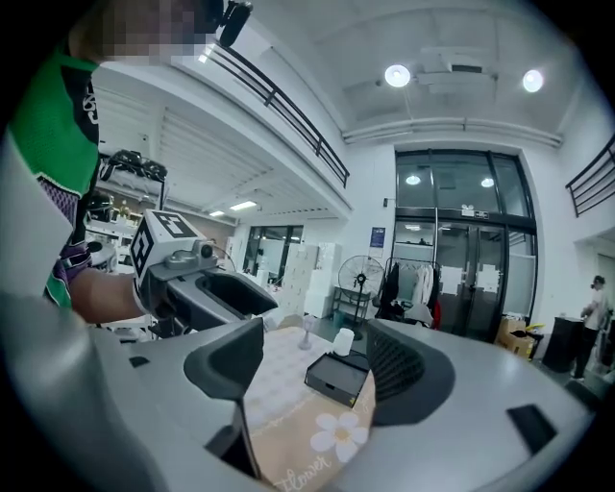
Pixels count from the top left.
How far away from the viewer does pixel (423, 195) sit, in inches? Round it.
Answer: 113 in.
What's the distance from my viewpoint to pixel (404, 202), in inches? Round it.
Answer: 123 in.
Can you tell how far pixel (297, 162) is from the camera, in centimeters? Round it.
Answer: 196 cm.
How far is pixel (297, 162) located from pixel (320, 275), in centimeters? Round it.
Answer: 229 cm.
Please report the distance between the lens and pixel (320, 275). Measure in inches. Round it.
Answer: 127 in.
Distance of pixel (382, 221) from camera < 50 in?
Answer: No.
